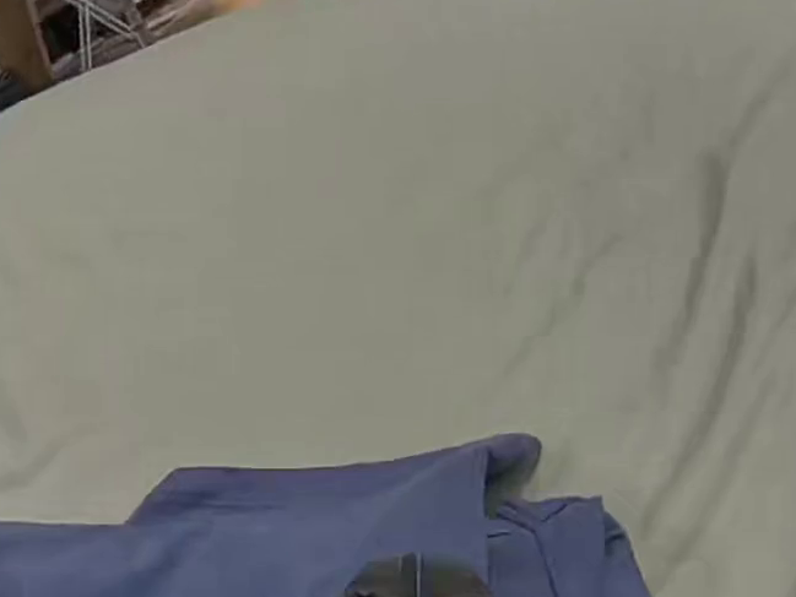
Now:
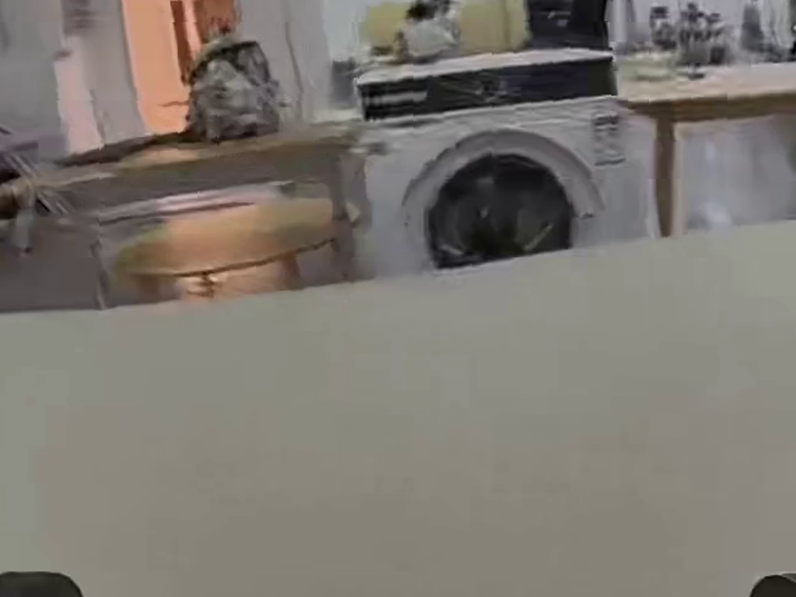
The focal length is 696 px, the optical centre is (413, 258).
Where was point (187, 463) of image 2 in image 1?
[202, 114]
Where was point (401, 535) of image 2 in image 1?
[384, 101]
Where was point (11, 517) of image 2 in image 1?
[52, 204]
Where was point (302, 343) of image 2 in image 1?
[312, 8]
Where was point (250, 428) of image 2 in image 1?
[260, 74]
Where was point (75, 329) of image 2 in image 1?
[114, 71]
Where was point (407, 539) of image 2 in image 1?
[389, 102]
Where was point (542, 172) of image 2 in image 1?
out of view
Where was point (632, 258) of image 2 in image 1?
out of view
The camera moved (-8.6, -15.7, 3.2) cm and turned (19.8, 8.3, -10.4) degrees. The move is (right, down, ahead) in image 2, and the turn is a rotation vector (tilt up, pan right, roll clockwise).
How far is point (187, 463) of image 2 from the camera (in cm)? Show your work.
In image 1: (202, 114)
Lens distortion: too large to triangulate
Estimated depth: about 63.3 cm
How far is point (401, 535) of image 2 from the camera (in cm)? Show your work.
In image 1: (384, 101)
Lens distortion: too large to triangulate
Estimated depth: about 50.8 cm
